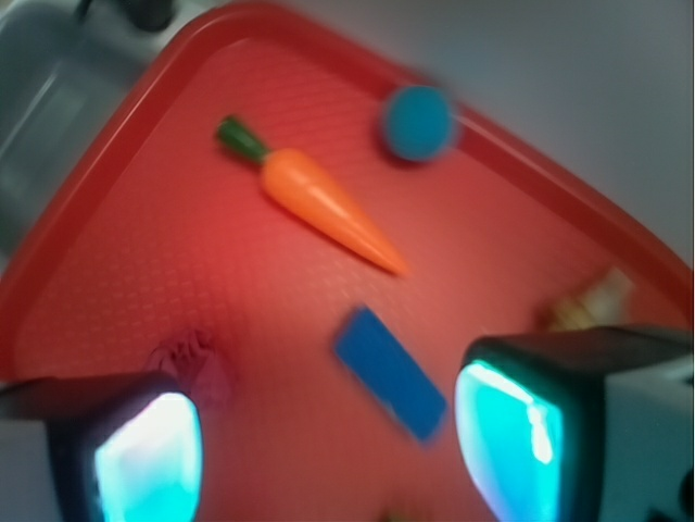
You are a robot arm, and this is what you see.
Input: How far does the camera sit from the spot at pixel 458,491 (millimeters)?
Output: roughly 180 mm
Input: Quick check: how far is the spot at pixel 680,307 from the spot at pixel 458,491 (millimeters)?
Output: roughly 167 mm
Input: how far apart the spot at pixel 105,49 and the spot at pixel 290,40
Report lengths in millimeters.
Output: roughly 131 mm
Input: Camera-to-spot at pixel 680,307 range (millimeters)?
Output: roughly 189 mm
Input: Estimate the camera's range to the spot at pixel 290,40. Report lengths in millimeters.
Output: roughly 211 mm
